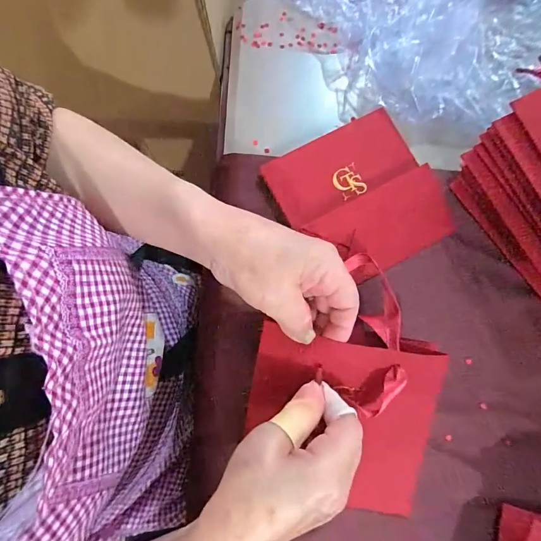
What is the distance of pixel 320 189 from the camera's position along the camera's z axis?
0.338 m

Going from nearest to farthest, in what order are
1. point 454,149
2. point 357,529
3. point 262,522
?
point 262,522 → point 357,529 → point 454,149

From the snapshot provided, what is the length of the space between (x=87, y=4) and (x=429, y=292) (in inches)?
18.18

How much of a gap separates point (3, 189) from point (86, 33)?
0.321 meters

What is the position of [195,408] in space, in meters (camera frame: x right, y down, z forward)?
(-0.075, 0.139, 0.357)

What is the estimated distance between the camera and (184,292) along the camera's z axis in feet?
1.424

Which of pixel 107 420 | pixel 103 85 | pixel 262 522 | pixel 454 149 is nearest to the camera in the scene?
pixel 262 522

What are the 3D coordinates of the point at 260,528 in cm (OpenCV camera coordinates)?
(-0.6, 14.6, 20.2)

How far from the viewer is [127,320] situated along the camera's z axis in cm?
25.8

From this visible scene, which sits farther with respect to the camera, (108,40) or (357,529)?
(108,40)

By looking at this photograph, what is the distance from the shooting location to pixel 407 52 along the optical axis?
336 millimetres

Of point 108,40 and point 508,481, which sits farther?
point 108,40

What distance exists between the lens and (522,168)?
0.968 feet

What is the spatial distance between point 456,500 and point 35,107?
0.447 metres

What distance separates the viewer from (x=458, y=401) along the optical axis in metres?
0.305

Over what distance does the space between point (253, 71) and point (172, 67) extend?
10.2 centimetres

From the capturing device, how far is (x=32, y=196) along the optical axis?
0.201 meters

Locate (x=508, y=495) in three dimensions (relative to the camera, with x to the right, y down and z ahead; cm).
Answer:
(19.2, 18.1, 28.6)

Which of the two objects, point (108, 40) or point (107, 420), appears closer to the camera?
point (107, 420)

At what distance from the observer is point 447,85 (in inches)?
13.51

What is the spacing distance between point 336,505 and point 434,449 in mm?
136

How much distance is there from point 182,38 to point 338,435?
44.3 centimetres

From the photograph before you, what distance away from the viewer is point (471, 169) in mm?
317
